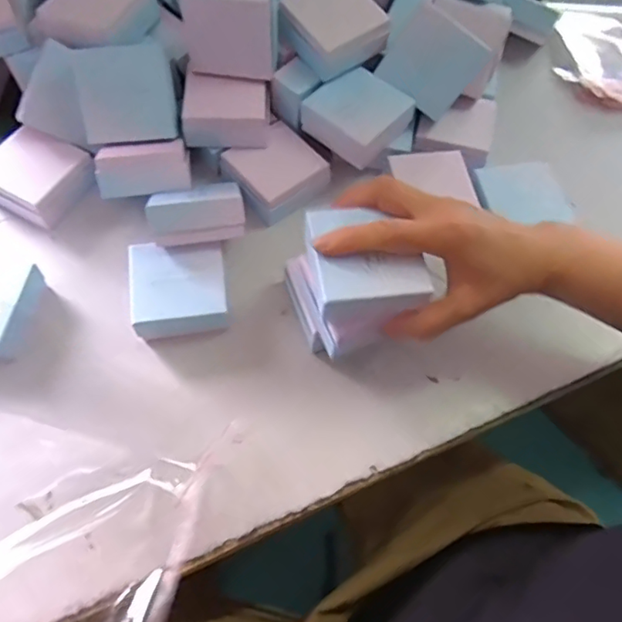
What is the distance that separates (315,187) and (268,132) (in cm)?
6.5

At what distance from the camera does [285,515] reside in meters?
0.408

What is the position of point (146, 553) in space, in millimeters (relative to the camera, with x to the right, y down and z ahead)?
(-114, 168, 390)

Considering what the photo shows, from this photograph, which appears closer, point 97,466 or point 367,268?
point 367,268

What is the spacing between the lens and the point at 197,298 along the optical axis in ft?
1.468

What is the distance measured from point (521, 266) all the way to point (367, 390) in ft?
0.494

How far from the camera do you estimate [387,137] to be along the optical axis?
0.529 metres

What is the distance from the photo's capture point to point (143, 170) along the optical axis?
477 millimetres

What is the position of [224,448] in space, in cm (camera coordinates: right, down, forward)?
(-6.5, 10.3, 42.3)

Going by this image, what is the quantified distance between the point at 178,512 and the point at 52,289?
8.80 inches

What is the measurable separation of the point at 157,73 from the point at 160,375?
25.1 cm

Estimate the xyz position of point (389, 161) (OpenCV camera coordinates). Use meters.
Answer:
(0.073, -0.139, 0.524)

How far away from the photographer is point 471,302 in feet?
1.253

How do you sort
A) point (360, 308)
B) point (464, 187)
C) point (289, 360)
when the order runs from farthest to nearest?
point (464, 187), point (289, 360), point (360, 308)

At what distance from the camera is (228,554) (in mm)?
395

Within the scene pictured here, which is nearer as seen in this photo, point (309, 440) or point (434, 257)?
point (434, 257)

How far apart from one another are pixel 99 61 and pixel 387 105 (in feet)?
0.813

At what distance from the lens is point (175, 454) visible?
1.367 feet

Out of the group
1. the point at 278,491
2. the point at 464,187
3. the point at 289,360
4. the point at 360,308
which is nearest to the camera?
the point at 360,308

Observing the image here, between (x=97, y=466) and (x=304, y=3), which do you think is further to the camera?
(x=304, y=3)

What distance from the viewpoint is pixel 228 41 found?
1.576 feet

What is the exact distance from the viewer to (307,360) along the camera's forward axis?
1.512 ft

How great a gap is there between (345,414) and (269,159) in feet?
0.809
